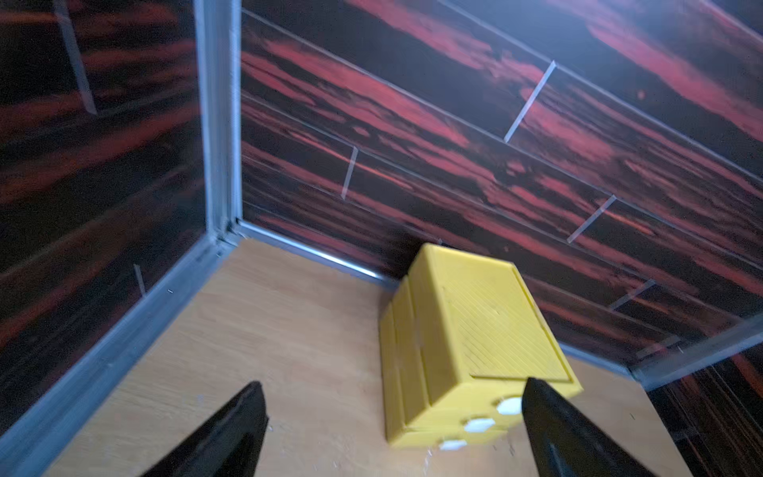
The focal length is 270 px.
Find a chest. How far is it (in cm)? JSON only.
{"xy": [475, 330], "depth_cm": 33.2}
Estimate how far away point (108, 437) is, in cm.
31.3
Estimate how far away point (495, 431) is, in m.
0.412
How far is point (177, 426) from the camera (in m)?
0.340
